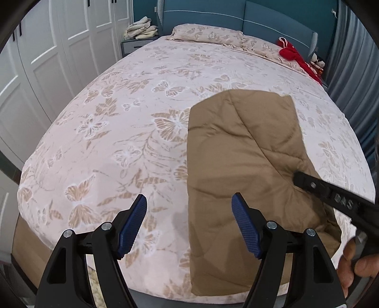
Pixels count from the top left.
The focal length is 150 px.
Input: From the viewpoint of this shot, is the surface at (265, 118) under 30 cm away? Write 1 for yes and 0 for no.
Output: 1
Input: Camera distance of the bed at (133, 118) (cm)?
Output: 40.3 cm
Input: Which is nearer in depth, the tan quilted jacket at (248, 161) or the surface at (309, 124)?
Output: the tan quilted jacket at (248, 161)
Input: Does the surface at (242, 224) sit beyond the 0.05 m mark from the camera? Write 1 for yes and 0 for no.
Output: 1
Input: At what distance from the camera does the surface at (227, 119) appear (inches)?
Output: 7.9 in
